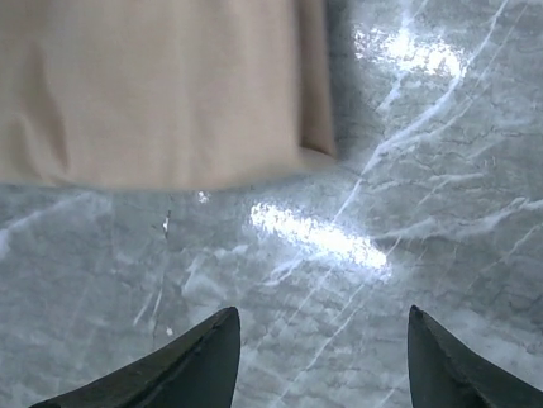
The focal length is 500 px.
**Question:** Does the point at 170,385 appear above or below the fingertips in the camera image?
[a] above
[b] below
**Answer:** b

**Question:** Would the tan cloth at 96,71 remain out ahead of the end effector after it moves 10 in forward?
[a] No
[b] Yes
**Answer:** a

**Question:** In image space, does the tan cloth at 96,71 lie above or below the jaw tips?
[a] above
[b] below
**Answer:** a

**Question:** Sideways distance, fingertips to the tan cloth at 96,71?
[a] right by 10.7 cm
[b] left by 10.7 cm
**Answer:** b

